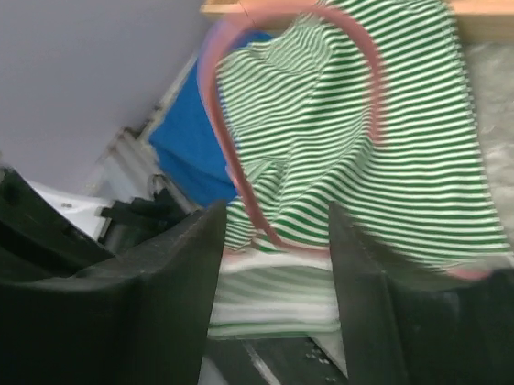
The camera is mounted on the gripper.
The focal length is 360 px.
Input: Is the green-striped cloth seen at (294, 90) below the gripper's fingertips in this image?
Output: no
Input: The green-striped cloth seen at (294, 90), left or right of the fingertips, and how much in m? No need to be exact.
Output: right by 0.01
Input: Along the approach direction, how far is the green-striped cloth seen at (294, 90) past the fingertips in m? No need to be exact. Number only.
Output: 0.31
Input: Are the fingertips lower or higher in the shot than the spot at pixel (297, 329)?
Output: higher
